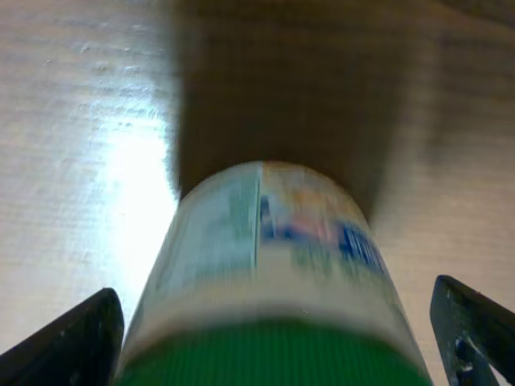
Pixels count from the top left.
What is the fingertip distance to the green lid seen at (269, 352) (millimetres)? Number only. 37
